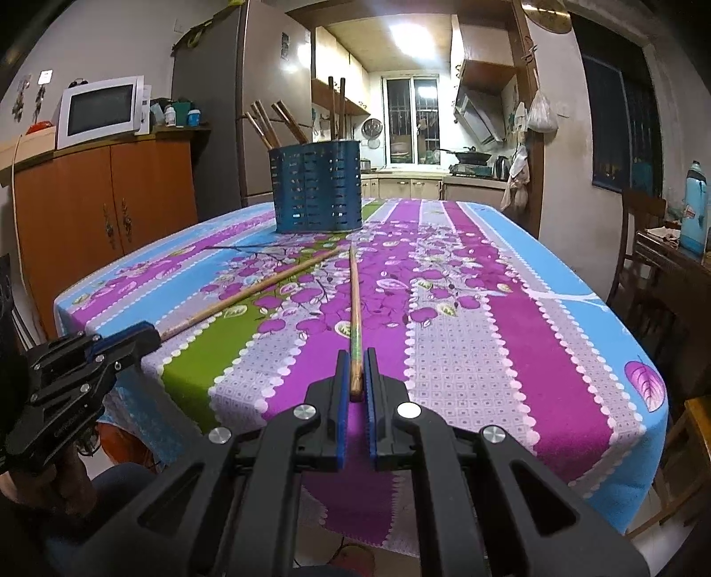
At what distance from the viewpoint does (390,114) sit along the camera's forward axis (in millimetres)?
3139

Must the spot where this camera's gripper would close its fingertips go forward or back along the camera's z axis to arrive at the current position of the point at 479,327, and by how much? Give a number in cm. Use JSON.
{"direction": "forward", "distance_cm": 3.5}

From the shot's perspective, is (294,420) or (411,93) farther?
(411,93)

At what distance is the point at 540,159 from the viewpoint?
1.116 meters

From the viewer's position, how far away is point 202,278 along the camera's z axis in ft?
0.866

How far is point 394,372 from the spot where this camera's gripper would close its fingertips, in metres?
0.019

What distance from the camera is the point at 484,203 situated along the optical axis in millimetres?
1566

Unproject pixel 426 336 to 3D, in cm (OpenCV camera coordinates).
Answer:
(4.2, 2.6, 15.9)

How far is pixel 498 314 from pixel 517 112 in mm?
1699

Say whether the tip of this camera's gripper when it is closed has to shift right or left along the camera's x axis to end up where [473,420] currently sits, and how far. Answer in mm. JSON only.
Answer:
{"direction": "right", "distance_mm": 49}

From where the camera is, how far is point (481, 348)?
0.145 meters

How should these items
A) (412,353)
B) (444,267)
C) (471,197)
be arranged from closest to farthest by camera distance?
(412,353) → (444,267) → (471,197)

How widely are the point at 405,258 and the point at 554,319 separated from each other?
165 mm

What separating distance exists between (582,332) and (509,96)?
7.422ft

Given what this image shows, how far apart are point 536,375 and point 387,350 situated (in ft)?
0.281

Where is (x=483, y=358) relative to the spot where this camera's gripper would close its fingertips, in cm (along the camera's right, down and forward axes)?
(6.9, 0.0, 0.8)

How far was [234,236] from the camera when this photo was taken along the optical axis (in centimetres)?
43.5

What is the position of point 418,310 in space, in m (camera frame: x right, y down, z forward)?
(0.044, 0.012, 0.188)

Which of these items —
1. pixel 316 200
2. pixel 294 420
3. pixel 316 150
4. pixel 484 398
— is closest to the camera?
pixel 294 420

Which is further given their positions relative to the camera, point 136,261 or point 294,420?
point 136,261

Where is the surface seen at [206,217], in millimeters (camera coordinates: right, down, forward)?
(-719, -365, 1126)

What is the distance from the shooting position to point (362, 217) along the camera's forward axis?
512mm

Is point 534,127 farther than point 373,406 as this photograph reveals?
Yes

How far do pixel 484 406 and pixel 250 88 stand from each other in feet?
4.174

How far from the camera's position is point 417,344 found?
15.3cm

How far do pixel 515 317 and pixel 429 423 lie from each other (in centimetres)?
13.8

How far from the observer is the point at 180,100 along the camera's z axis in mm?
810
